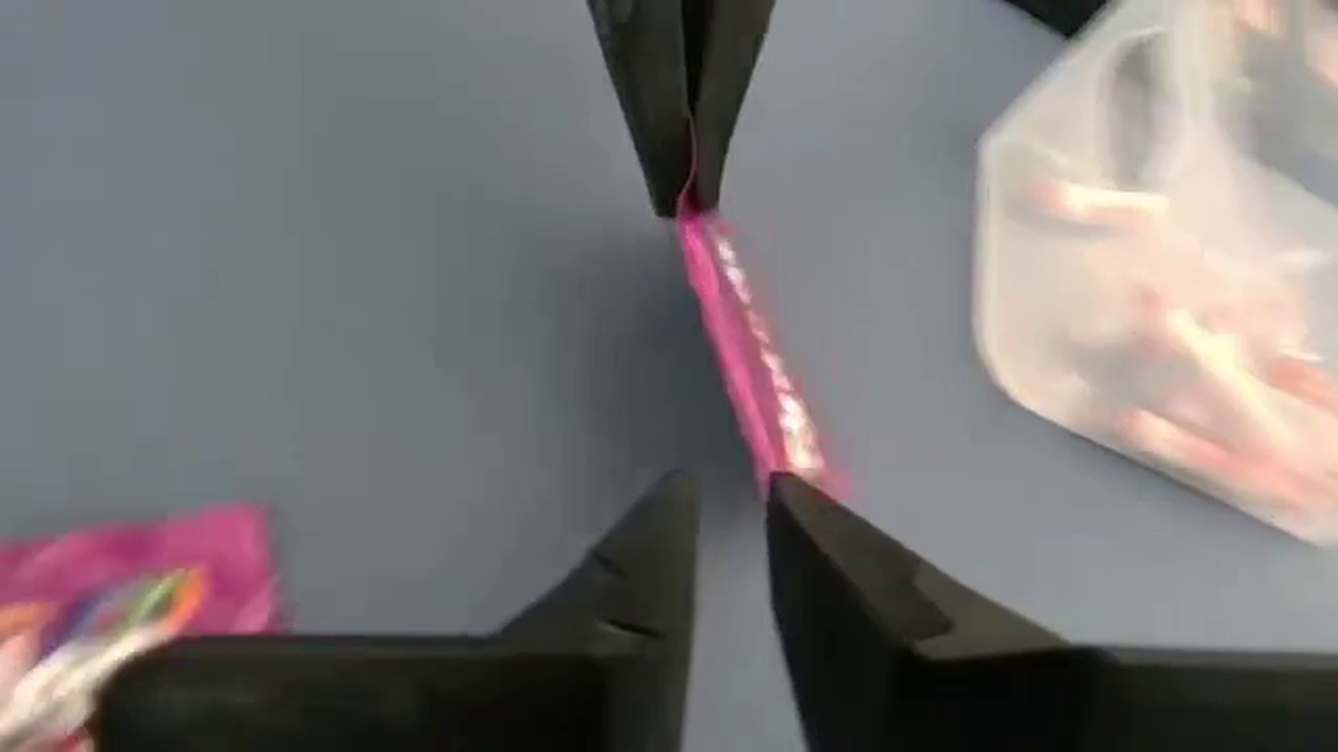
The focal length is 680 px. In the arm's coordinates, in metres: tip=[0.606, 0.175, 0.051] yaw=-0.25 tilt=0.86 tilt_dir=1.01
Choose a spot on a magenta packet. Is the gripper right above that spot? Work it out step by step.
Magenta packet: pixel (118, 588)
Going straight down, the gripper lands at: (668, 538)
Offset right in the image ≈ -0.089 m
Offset up in the image ≈ -0.015 m
Image right, in the arm's axes = (cos(yaw), sin(yaw)) = (cos(-0.25), sin(-0.25)) = (0.969, -0.247)
Image up, in the arm's axes = (-sin(yaw), cos(yaw)) = (0.247, 0.969)
Move = offset right × image right + offset up × image up = -0.089 × (0.969, -0.247) + (-0.015) × (0.247, 0.969) = (-0.090, 0.007) m
Goal = tip + move = (0.606, 0.175) + (-0.090, 0.007) = (0.516, 0.182) m
Length of the move = √((-0.090)² + 0.007²) = 0.090 m
Lined up (within 0.02 m)? 0.090 ≥ 0.02, so no
